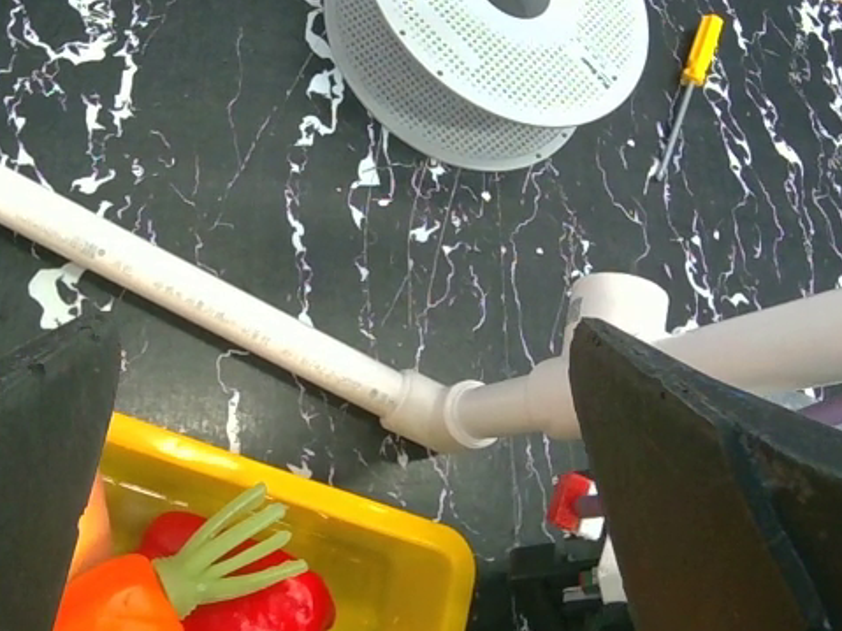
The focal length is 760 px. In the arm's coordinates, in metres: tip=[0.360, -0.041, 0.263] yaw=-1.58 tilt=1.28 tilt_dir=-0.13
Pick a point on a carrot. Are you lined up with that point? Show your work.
Carrot: pixel (127, 605)
Going straight down, the gripper lands at: (183, 441)
Gap right in the picture ~ -0.018 m
Gap up in the picture ~ -0.058 m
Picture right, in the arm's axes = (cos(yaw), sin(yaw)) = (cos(-1.58), sin(-1.58)) = (-0.009, -1.000)
Picture up, in the arm's axes = (-sin(yaw), cos(yaw)) = (1.000, -0.009)
Move = gap right * picture right + gap up * picture up = -0.018 * (-0.009, -1.000) + (-0.058) * (1.000, -0.009) = (-0.058, 0.019) m
Target = tip + move = (0.360, -0.041) + (-0.058, 0.019) = (0.302, -0.022) m
Distance to move = sqrt((-0.058)**2 + 0.019**2) = 0.061 m
Lined up (within 0.02 m)? 0.061 >= 0.02, so no
